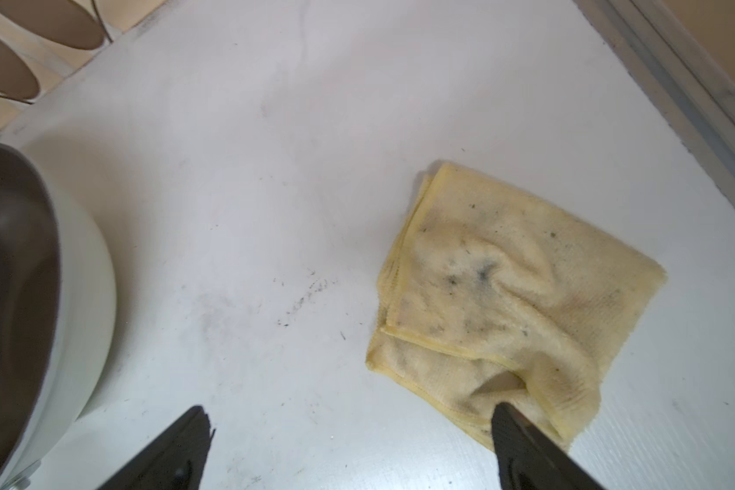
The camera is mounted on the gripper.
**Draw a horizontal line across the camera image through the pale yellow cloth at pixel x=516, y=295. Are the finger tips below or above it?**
Below

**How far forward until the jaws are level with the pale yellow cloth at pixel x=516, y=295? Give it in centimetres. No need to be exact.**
About 11 cm

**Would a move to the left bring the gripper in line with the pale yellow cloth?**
No

